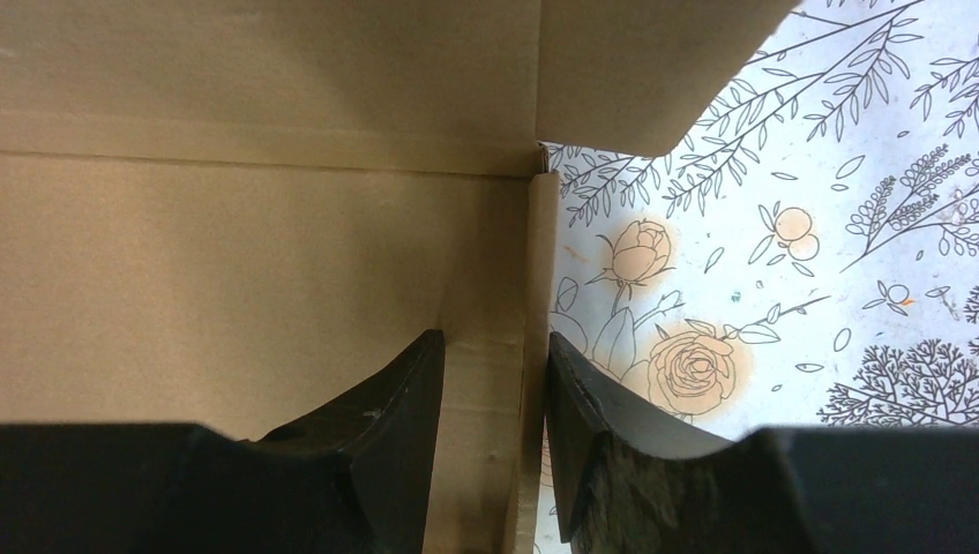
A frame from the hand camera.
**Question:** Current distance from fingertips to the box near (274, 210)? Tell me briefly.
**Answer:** The separation between the fingertips and the box near (274, 210) measures 78 mm.

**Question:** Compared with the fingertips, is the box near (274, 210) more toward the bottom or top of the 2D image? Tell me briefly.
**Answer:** The box near (274, 210) is nearer the top of the 2D image than the fingertips.

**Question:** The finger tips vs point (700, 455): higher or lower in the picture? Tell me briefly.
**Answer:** The finger tips are higher in the picture.

